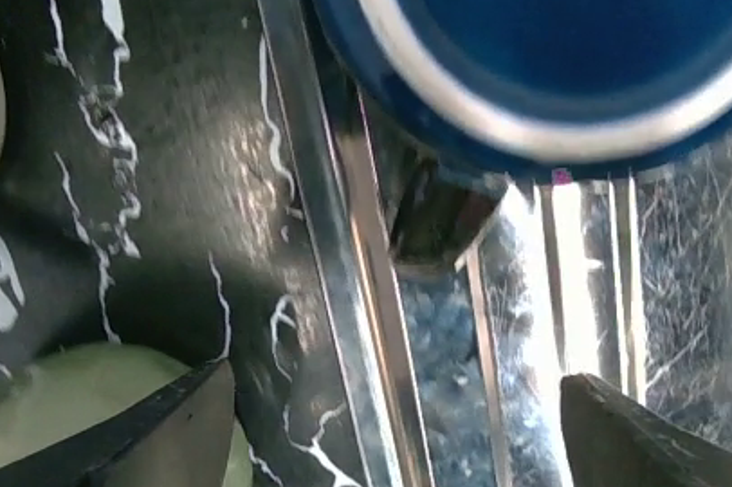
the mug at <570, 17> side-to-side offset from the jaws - right by 2.5 centimeters
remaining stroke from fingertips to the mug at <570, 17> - 1.4 centimeters
